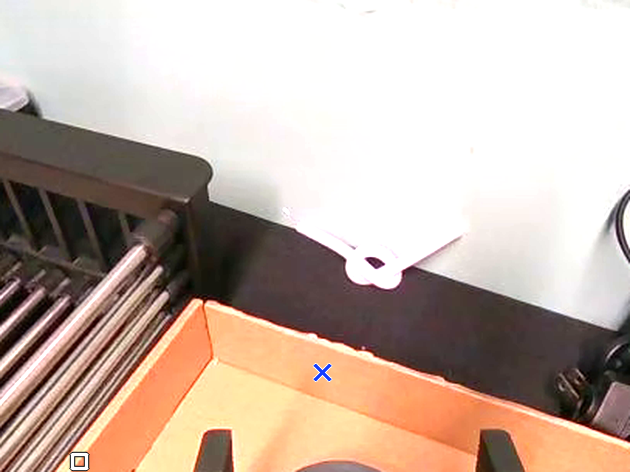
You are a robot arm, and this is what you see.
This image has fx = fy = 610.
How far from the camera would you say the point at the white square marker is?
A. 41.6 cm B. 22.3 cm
B
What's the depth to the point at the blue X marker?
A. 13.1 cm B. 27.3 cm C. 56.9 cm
B
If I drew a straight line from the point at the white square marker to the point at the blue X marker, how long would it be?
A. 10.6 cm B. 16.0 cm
A
